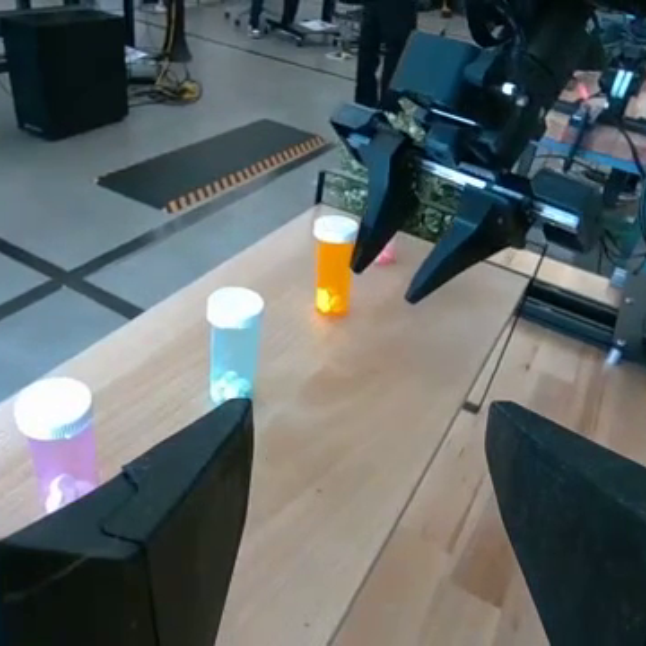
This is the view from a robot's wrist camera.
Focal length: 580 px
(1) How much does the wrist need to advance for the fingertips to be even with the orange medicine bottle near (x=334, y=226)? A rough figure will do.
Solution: The forward distance from the fingertips along the approach axis to the orange medicine bottle near (x=334, y=226) is 26 cm.
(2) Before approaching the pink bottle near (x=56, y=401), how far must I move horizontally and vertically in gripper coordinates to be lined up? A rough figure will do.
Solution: To center the pink bottle near (x=56, y=401) on the tool axis, the gripper moves 11 cm to the left and 4 cm down.
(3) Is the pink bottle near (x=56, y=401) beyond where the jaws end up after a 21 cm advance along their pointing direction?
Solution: No.
